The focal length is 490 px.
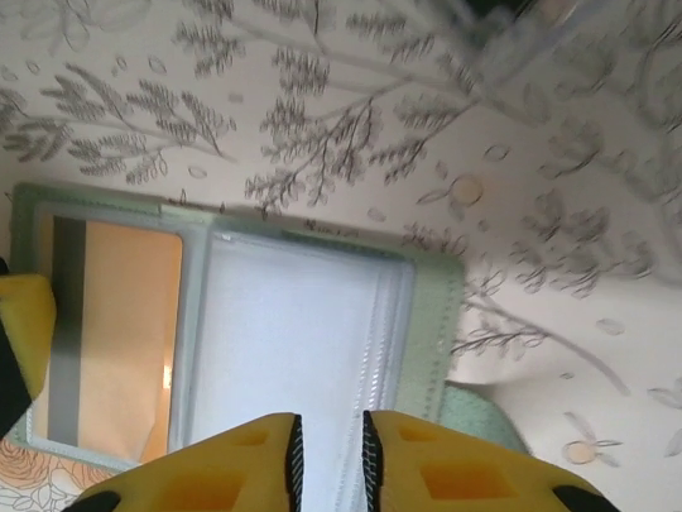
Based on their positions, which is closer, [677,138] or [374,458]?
[374,458]

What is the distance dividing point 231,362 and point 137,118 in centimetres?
8.8

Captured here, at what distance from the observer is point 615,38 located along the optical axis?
13.4 centimetres

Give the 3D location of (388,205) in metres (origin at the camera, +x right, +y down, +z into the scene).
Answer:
(0.015, -0.016, 0.153)

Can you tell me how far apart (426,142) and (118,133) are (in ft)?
0.339

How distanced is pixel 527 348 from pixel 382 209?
0.062m

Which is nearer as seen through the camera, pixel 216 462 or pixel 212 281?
pixel 216 462

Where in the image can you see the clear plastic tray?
[526,13]

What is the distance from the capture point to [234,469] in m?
0.070

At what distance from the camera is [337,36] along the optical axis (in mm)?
147

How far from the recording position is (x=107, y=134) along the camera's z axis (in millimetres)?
166

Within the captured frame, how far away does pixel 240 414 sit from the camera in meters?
0.165

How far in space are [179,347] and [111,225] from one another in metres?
0.048

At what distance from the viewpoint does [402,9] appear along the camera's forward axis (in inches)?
5.60

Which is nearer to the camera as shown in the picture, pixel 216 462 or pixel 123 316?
pixel 216 462

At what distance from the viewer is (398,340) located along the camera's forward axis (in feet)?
0.527

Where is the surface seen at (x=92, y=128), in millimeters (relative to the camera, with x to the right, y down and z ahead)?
(-86, -44, 166)

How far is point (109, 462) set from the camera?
7.20 inches
